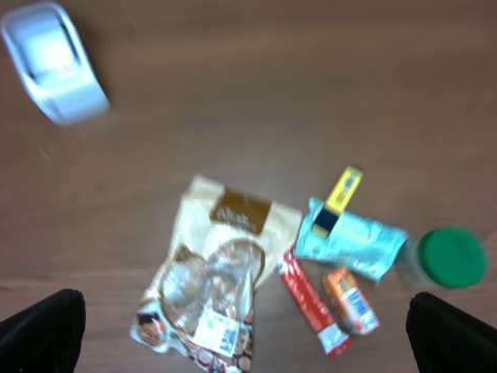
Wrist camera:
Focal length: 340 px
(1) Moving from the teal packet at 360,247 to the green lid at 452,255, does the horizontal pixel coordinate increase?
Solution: yes
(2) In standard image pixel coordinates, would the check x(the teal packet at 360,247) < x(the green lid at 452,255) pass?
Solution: yes
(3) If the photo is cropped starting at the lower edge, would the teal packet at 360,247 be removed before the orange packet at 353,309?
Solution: no
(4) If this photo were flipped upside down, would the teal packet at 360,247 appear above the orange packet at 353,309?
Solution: no
